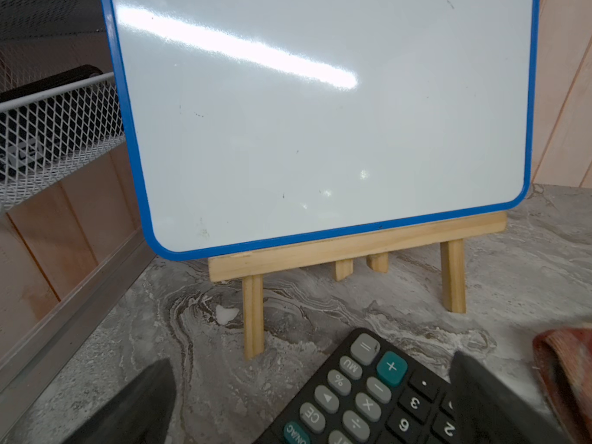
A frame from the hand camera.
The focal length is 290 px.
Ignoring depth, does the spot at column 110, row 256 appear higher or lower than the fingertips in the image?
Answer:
higher
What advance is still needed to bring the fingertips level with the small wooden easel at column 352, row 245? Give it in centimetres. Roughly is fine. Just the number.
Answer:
11
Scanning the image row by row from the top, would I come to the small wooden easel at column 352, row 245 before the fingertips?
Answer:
yes
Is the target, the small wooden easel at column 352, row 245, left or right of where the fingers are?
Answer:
right
